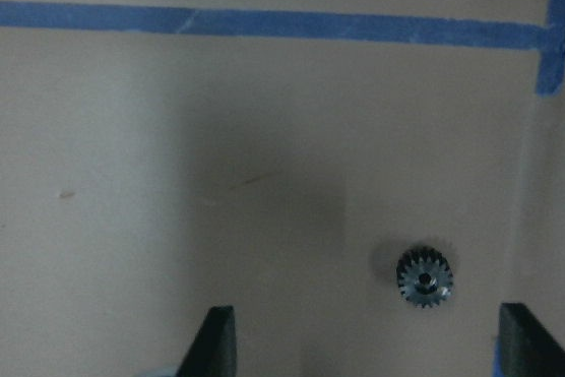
<question>Can I get the width of the gear at (425, 278)? Roughly is fine.</question>
<answer>A grasp on the gear at (425, 278) requires a jaw opening of about 2 cm.</answer>
<question>Work out how far the gear at (425, 278) is from the camera's viewpoint. Roughly is fine.</question>
<answer>Relative to the camera, the gear at (425, 278) sits at a depth of 19 cm.</answer>
